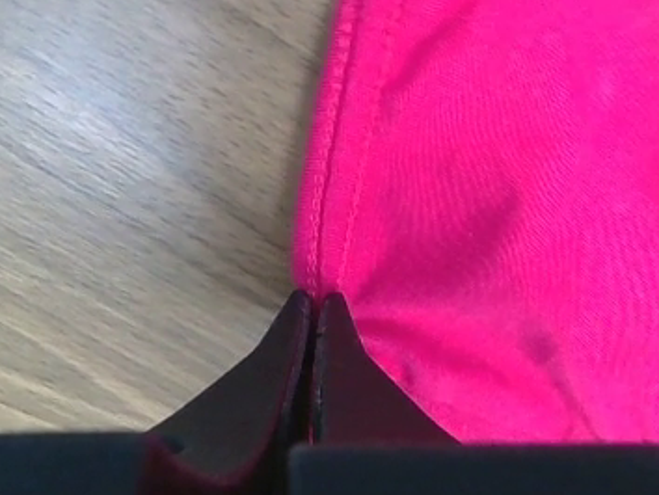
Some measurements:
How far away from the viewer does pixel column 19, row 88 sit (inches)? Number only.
5.3
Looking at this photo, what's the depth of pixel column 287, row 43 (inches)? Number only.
5.2
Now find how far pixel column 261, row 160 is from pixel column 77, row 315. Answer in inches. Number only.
2.1
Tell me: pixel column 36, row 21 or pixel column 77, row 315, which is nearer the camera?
pixel column 36, row 21
